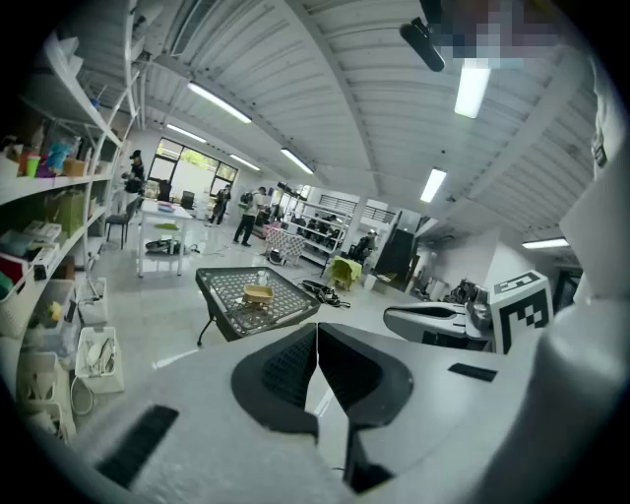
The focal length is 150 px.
Give me the difference in range between the surface at (216, 248) and the surface at (180, 258), the first being farther.
=> ~5.1 ft
Where along the depth axis is the surface at (254, 327), counting from the camera?
=> ~2.0 ft
Distance of the small tan container located at (259, 292) from the lens?
=> ~2.7 ft
Which is farther away in this picture, the surface at (376, 256) or the surface at (346, 275)?
=> the surface at (376, 256)
